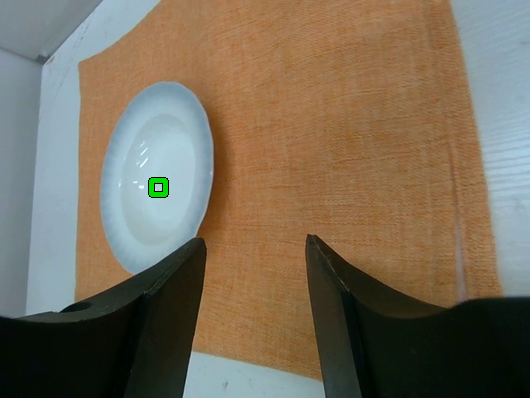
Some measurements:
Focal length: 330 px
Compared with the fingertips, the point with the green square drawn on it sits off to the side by 4.1 inches left.
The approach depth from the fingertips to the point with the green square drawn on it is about 5.5 inches.
